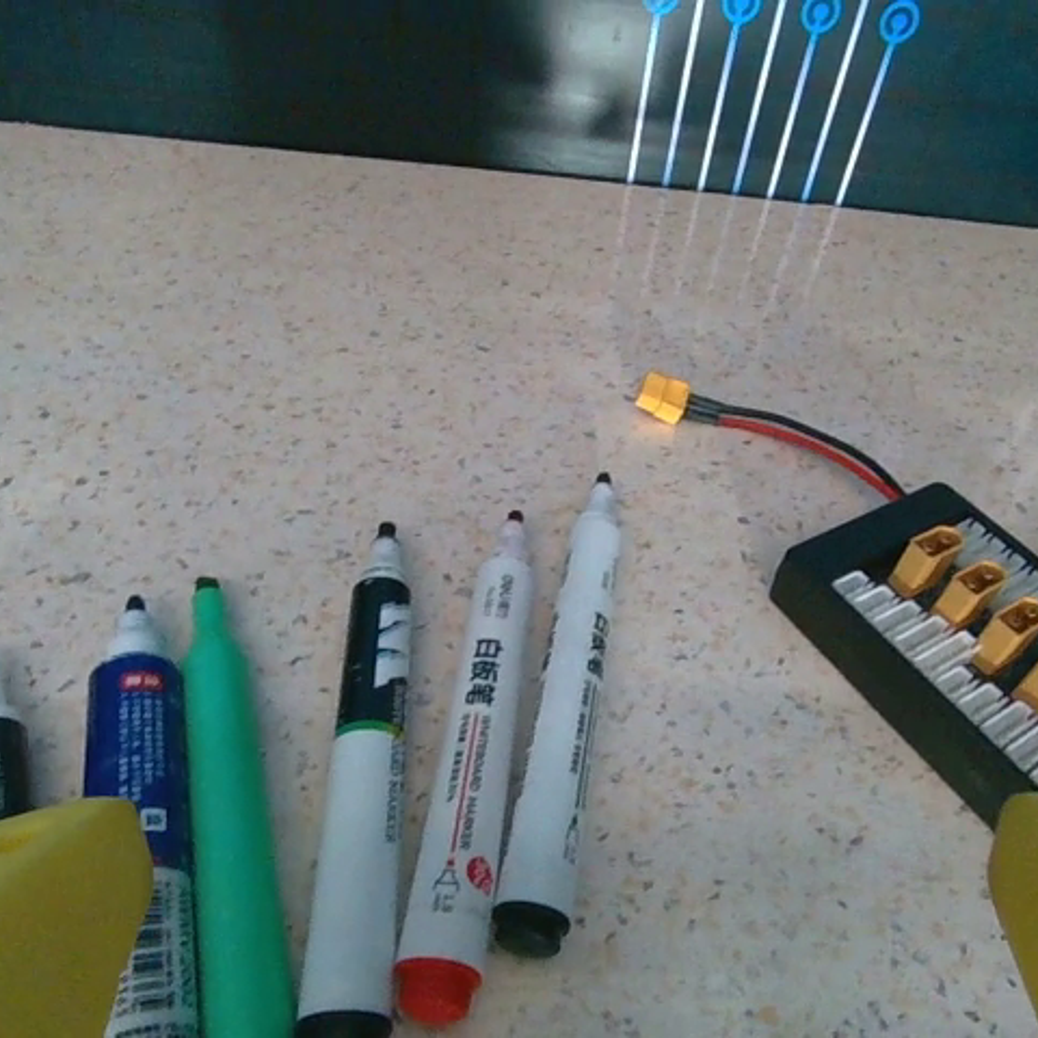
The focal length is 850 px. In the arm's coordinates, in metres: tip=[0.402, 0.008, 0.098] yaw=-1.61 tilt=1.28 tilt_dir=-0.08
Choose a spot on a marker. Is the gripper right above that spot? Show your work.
Marker: at (347, 972)
Spot straight below the gripper: below the picture
Offset right in the picture ~ -0.030 m
Offset up in the picture ~ 0.011 m
Picture right, in the arm's axes = (cos(yaw), sin(yaw)) = (cos(-1.61), sin(-1.61)) = (-0.039, -0.999)
Picture up, in the arm's axes = (-sin(yaw), cos(yaw)) = (0.999, -0.039)
Move = offset right * picture right + offset up * picture up = -0.030 * (-0.039, -0.999) + 0.011 * (0.999, -0.039) = (0.012, 0.030) m
Goal = tip + move = (0.402, 0.008) + (0.012, 0.030) = (0.414, 0.038) m
Length of the move = sqrt(0.012**2 + 0.030**2) = 0.032 m
Lined up (within 0.02 m)? 0.032 >= 0.02, so no
